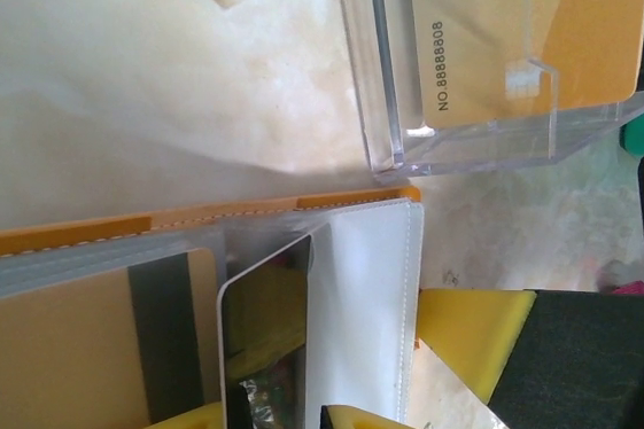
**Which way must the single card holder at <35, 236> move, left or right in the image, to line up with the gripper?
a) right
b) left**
a

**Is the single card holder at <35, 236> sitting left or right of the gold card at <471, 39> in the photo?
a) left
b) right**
a

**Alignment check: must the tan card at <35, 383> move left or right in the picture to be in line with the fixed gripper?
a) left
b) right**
b

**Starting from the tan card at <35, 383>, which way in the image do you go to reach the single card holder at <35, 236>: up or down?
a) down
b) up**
b

